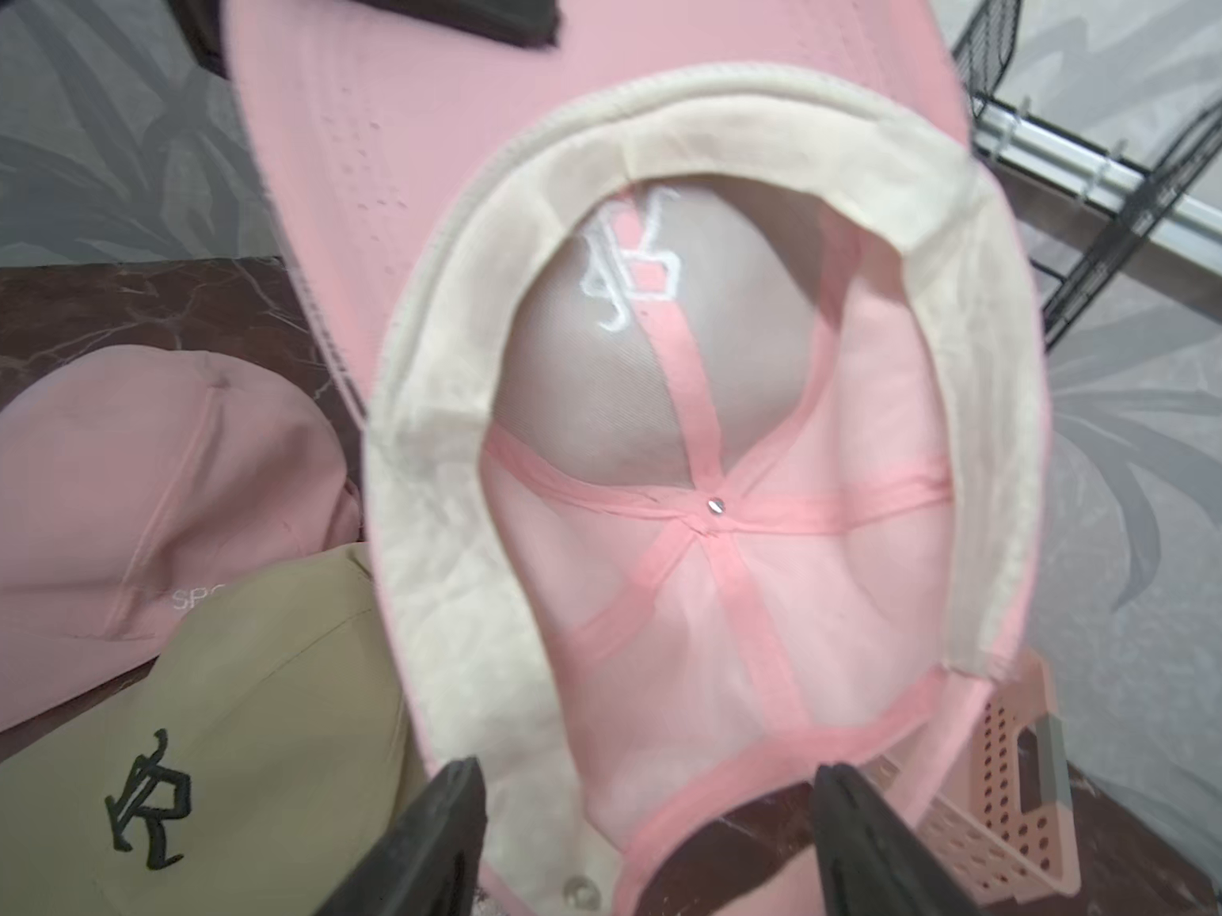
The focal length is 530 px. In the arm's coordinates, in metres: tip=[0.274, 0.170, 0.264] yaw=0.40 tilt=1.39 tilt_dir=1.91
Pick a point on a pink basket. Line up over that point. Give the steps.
Pink basket: pixel (1013, 816)
Spot straight below the gripper: (586, 874)
Offset right in the picture ≈ 0.356 m
Offset up in the picture ≈ 0.128 m
Picture right, in the arm's axes = (cos(yaw), sin(yaw)) = (cos(0.40), sin(0.40)) = (0.921, 0.389)
Picture up, in the arm's axes = (-sin(yaw), cos(yaw)) = (-0.389, 0.921)
Move = offset right * picture right + offset up * picture up = 0.356 * (0.921, 0.389) + 0.128 * (-0.389, 0.921) = (0.278, 0.256) m
New position = tip + move = (0.274, 0.170) + (0.278, 0.256) = (0.552, 0.426) m
Distance to move = sqrt(0.278^2 + 0.256^2) = 0.378 m
Already lined up (within 0.02 m)? 0.378 >= 0.02, so no
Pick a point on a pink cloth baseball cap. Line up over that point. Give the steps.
Pink cloth baseball cap: pixel (664, 279)
Spot straight below the gripper: (586, 874)
Offset right in the picture ≈ -0.009 m (as if seen from straight overhead; perspective puts the point's pixel right of the landing spot)
Offset up in the picture ≈ 0.128 m
Picture right, in the arm's axes = (cos(yaw), sin(yaw)) = (cos(0.40), sin(0.40)) = (0.921, 0.389)
Picture up, in the arm's axes = (-sin(yaw), cos(yaw)) = (-0.389, 0.921)
Move = offset right * picture right + offset up * picture up = -0.009 * (0.921, 0.389) + 0.128 * (-0.389, 0.921) = (-0.058, 0.114) m
New position = tip + move = (0.274, 0.170) + (-0.058, 0.114) = (0.216, 0.284) m
Distance to move = sqrt((-0.058)^2 + 0.114^2) = 0.128 m
Already lined up (within 0.02 m)? 0.128 >= 0.02, so no
